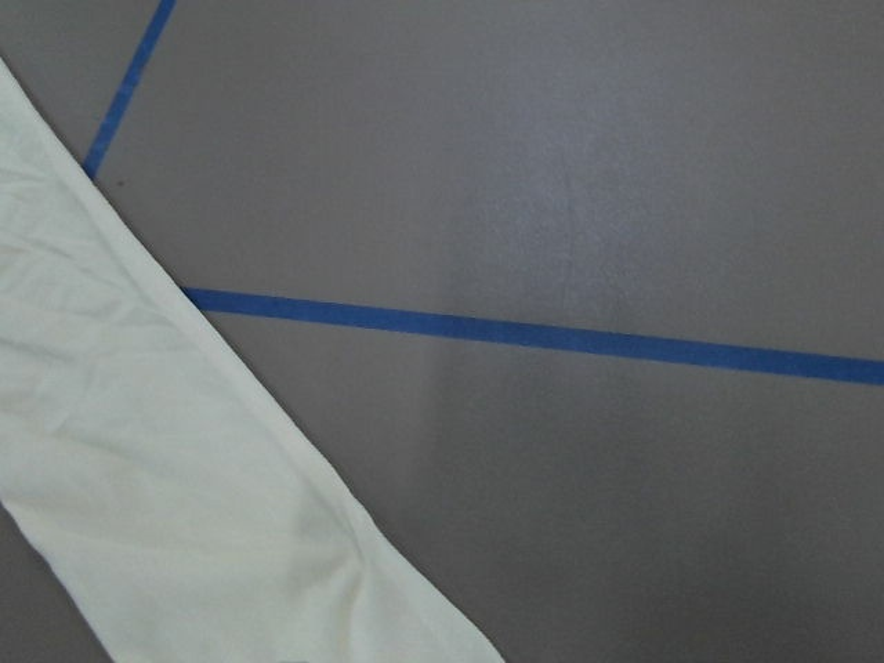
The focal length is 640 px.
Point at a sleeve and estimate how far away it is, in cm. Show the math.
Position in the image: (154, 471)
Endpoints: (33, 545), (245, 367)
Size in the image = sqrt((245 - 33)^2 + (545 - 367)^2) = 277 px
Real size ≈ 10.6 cm
Depth = focal length * real size / size in the image = 640 * 10.6 / 277 = 24.5 cm
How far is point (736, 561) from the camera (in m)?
0.222
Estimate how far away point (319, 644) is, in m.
0.222
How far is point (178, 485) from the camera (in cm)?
25.2
